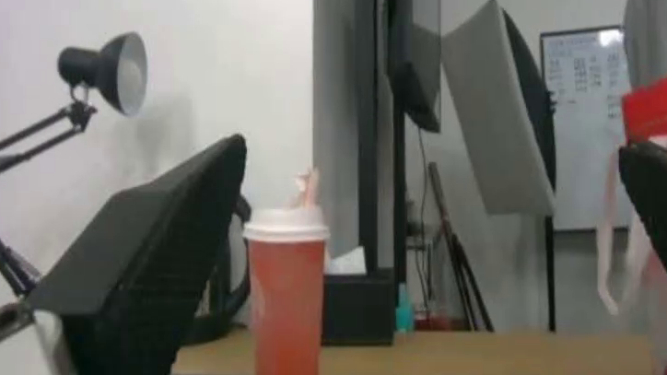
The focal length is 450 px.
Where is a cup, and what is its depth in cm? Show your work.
Location: (287, 239)
Opposite edges: (252, 328), (321, 324)
Span in pixels = √((321 - 252)² + (328 - 324)²) = 69 px
Physical span ≈ 6.7 cm
Depth = focal length · physical span / span in pixels = 450 · 6.7 / 69 = 43.7 cm
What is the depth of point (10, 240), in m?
1.059
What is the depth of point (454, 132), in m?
3.341
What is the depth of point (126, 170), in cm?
102.4
